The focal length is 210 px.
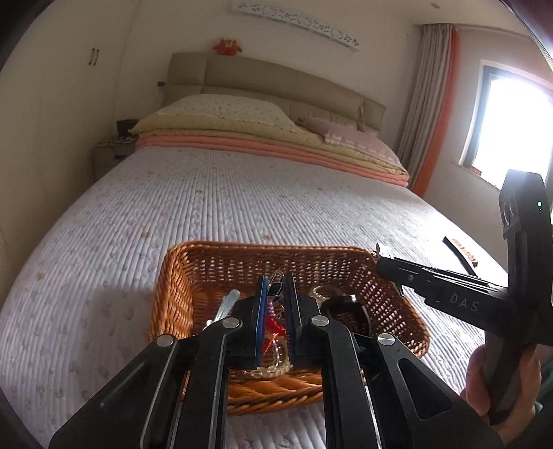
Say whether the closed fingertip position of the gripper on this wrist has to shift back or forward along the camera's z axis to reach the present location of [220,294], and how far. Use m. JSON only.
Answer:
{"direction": "forward", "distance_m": 0.116}

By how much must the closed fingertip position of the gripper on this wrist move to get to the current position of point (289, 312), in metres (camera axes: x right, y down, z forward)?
(0.006, 0.001, -0.045)

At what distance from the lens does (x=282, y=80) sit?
1.305 m

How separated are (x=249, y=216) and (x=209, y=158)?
1.510 feet

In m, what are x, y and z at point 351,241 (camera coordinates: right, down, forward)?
(0.170, 0.031, 0.459)

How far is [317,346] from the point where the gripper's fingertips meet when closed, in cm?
6.3

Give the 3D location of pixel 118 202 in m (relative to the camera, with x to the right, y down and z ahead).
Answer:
(-0.348, -0.056, 0.372)

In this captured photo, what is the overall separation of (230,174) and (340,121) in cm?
133.9

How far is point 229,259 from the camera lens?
9.94 inches

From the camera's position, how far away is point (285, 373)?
0.173 meters

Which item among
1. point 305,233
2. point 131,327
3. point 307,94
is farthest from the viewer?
point 307,94

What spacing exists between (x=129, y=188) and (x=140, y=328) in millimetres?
401

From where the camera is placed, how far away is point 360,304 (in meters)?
0.224

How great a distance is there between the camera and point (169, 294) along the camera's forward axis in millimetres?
170

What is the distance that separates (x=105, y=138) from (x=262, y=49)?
141.3 cm

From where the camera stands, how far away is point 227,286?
0.845ft

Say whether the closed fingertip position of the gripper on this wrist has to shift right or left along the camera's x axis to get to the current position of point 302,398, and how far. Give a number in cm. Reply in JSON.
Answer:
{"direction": "right", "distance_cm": 1.9}

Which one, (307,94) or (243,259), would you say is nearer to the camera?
(243,259)

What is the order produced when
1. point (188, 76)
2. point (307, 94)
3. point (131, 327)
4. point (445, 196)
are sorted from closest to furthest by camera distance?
point (131, 327)
point (188, 76)
point (307, 94)
point (445, 196)

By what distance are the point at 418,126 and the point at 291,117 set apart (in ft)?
4.565

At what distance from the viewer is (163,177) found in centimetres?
53.2

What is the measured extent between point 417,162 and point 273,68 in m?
1.571

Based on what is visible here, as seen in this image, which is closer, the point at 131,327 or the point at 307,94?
the point at 131,327

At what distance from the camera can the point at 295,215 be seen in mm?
506

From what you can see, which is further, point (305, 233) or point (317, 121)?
point (317, 121)

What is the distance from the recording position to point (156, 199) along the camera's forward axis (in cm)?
42.2

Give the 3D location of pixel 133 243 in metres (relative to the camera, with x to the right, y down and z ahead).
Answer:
(-0.233, 0.024, 0.289)
